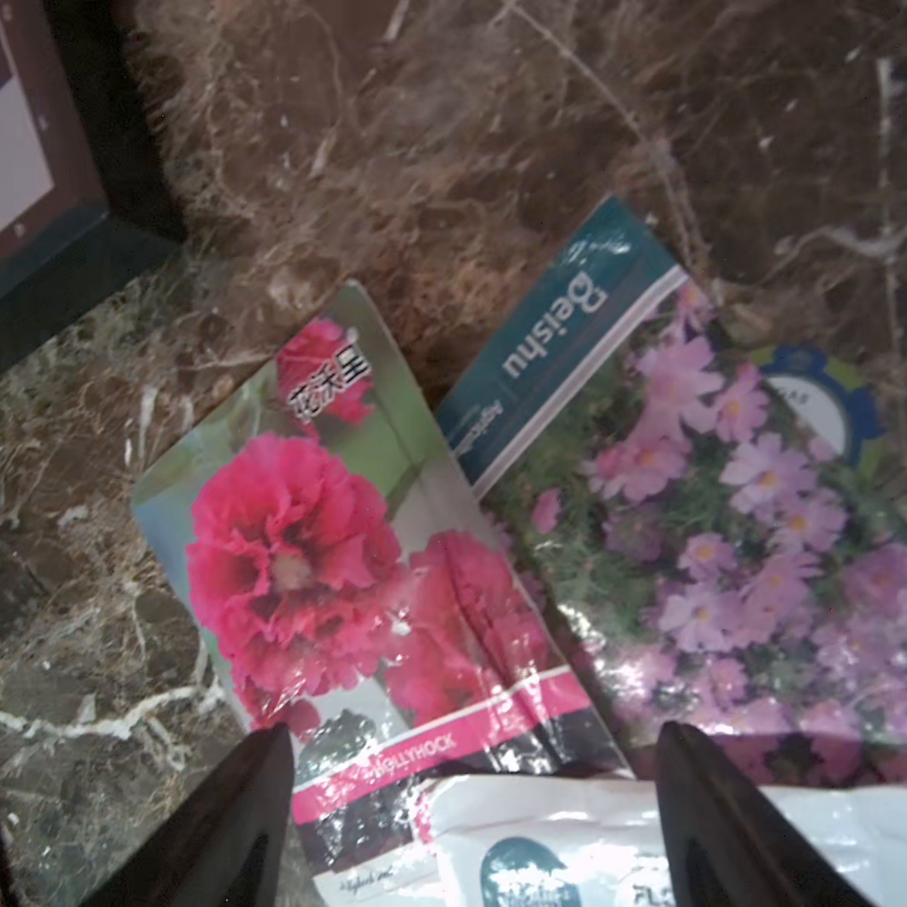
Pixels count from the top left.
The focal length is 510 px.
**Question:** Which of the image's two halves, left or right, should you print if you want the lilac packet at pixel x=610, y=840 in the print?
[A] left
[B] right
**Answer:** [B] right

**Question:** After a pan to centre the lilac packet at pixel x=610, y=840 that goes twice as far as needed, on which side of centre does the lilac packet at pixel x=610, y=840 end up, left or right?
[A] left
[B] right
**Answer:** [A] left

